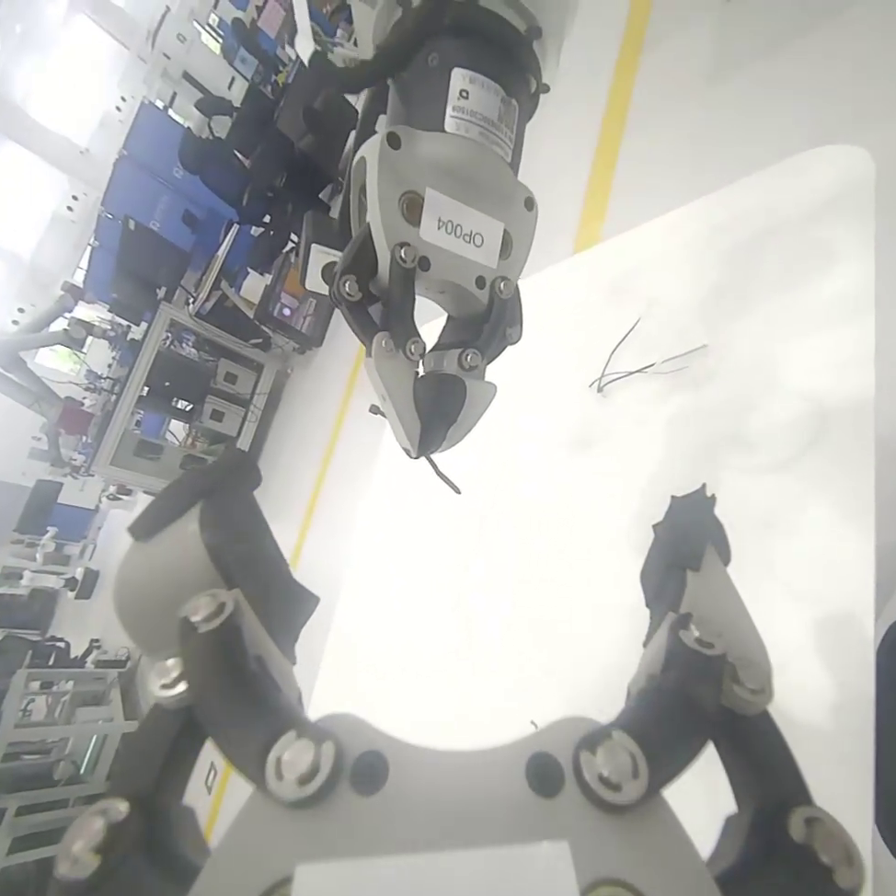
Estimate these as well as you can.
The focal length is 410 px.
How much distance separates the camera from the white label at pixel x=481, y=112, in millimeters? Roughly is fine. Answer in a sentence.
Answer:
It's 146 mm away.
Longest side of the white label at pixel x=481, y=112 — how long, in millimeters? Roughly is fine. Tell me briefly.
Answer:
28 mm or so.
